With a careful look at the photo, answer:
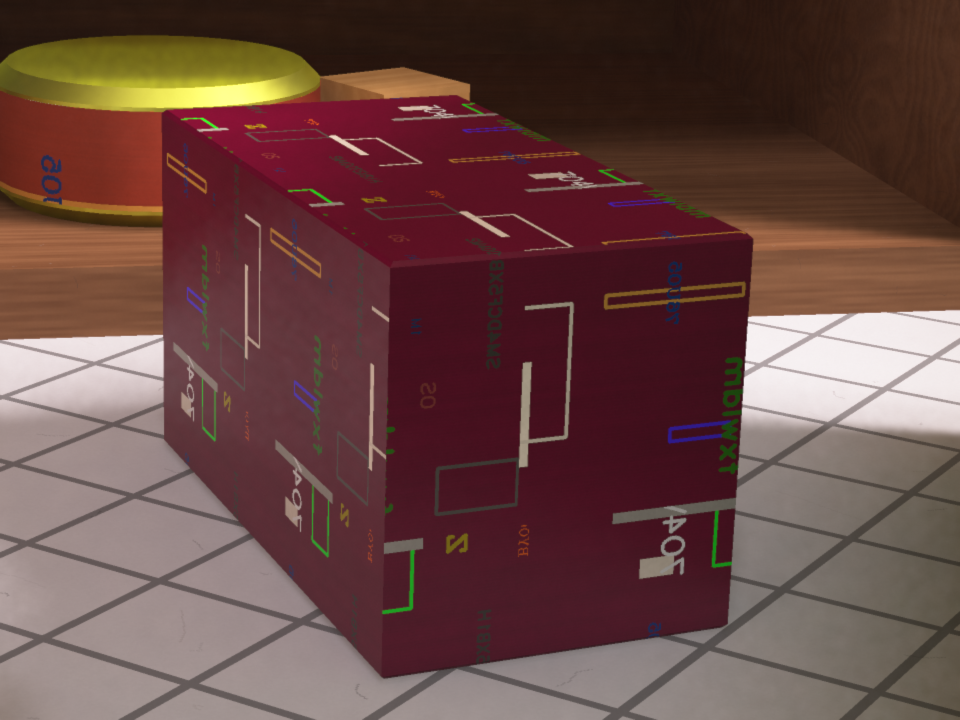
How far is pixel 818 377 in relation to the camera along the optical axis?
0.553 metres

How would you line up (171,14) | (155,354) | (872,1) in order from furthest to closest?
(171,14), (872,1), (155,354)

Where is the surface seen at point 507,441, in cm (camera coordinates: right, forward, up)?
(0.4, 38.5, -1.3)

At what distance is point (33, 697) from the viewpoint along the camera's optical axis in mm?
378

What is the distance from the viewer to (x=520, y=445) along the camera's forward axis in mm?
386

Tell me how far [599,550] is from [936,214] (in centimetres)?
27.1

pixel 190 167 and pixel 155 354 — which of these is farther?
pixel 155 354

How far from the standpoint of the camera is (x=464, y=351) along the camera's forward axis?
377 millimetres

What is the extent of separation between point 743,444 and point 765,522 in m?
0.046

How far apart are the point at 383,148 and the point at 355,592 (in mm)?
93

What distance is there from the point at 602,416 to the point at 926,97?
283 millimetres

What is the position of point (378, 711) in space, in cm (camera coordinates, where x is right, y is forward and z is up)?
(-1.6, 37.7, -5.5)

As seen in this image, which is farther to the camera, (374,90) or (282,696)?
(374,90)

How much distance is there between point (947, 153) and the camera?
0.631m

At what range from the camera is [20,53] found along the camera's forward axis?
62.8cm

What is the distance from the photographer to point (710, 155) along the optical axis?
2.299ft

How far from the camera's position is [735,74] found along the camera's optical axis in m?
0.798
